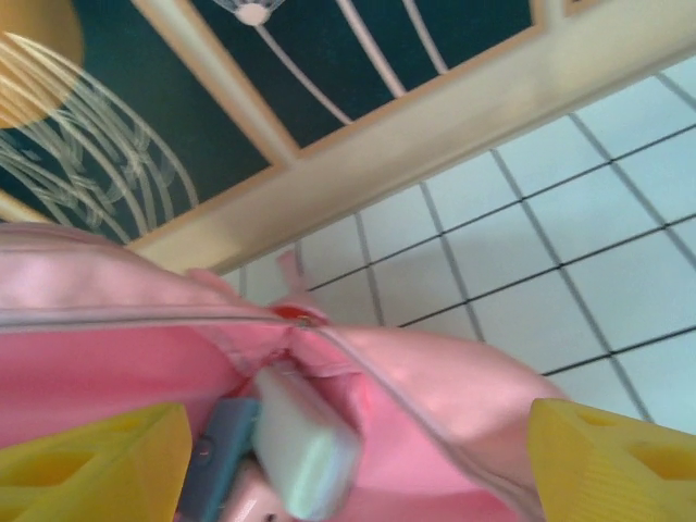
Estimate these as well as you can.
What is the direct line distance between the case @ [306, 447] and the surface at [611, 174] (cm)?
42.2 cm
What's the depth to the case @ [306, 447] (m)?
0.305 m
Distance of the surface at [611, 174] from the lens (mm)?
463 mm
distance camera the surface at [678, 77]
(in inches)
19.2 in
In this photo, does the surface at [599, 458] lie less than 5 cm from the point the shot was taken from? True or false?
false
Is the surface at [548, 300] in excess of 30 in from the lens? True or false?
false
